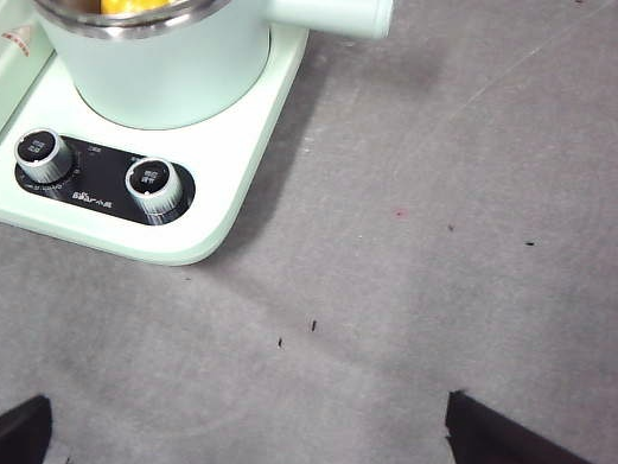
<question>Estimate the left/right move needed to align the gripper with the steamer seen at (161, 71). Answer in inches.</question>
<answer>left by 2.2 inches</answer>
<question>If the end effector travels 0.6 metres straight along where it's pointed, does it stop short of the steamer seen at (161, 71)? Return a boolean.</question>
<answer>false</answer>
